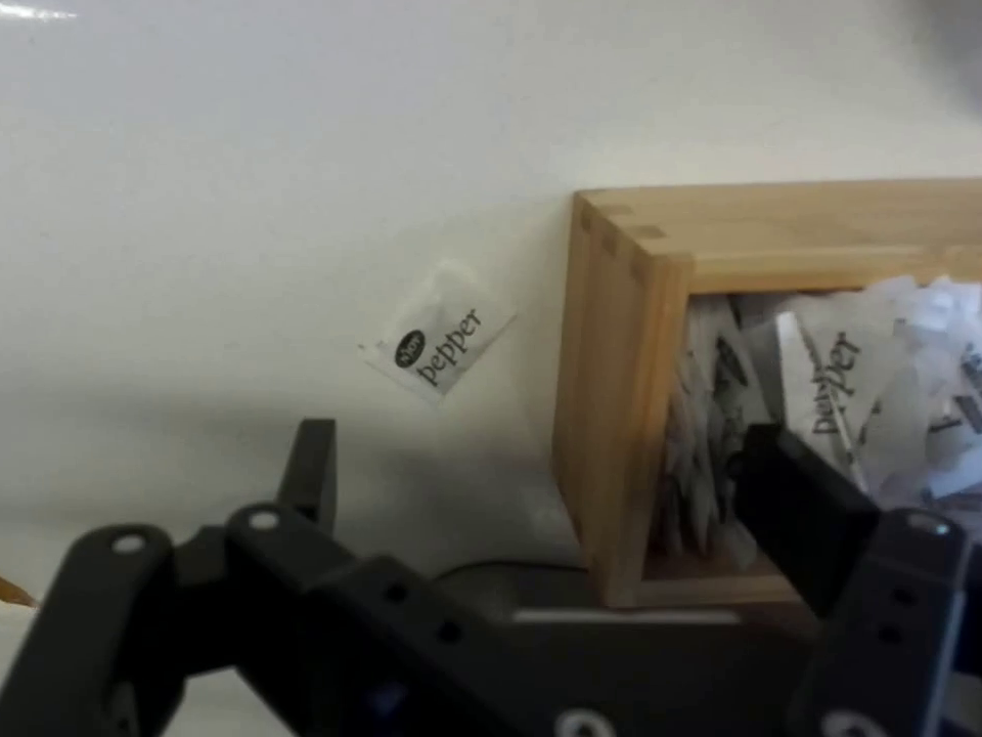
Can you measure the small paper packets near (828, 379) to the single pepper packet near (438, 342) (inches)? 4.0
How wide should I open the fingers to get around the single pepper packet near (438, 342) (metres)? 0.038
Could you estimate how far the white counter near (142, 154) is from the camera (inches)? 7.5
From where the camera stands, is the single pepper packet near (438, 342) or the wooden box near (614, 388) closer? wooden box
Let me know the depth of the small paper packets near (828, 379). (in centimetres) 14.1
